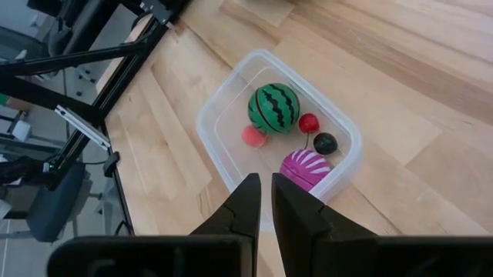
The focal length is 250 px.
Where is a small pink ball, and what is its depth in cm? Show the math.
Position in the image: (254, 138)
Edges: (242, 130), (263, 143)
Apparent span = √((263 - 242)² + (143 - 130)²) = 25 px
Real span ≈ 3.1 cm
Depth = focal length · real span / apparent span = 250 · 3.1 / 25 = 31.0 cm
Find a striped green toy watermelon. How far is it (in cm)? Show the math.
Position in the image: (274, 102)
Edges: (248, 108), (299, 108)
Apparent span = 299 - 248 = 51 px
Real span ≈ 5.8 cm
Depth = focal length · real span / apparent span = 250 · 5.8 / 51 = 28.4 cm
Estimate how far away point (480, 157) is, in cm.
21.0
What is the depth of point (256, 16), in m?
0.431
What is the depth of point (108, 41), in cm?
85.0
